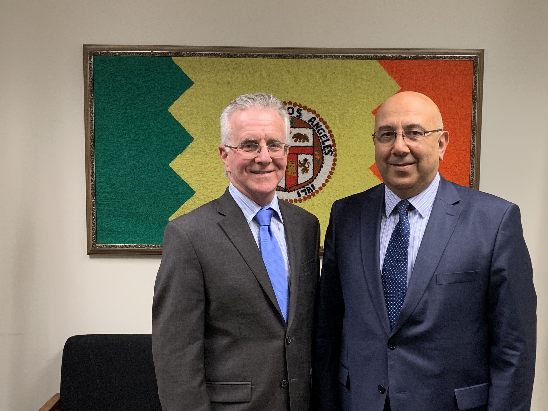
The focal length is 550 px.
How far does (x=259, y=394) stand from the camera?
1.48m

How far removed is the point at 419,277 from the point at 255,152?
1.80 ft

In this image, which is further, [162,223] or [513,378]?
[162,223]

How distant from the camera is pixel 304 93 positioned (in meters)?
2.46

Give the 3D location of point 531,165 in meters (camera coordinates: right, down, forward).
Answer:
(1.17, -0.18, 2.44)

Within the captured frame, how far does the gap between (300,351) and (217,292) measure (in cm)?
29

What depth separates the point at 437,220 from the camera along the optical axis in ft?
4.85

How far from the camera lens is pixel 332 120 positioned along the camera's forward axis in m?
2.46

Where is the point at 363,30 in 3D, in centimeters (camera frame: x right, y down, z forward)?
(40, -77, 244)

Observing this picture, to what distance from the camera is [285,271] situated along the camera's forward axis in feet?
5.14

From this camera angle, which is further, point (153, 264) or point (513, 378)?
point (153, 264)

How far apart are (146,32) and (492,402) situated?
2.03m

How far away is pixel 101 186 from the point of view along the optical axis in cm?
253

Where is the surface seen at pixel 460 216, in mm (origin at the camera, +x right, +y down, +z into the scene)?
(511, 31, 1482)

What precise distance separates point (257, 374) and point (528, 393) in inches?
28.8

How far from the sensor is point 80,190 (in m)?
2.57

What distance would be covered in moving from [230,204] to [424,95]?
67cm

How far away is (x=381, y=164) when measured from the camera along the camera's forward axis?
155 centimetres

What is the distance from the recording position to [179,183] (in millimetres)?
2498

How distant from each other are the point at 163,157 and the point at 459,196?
4.65 feet

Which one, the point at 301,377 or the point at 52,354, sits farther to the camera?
the point at 52,354
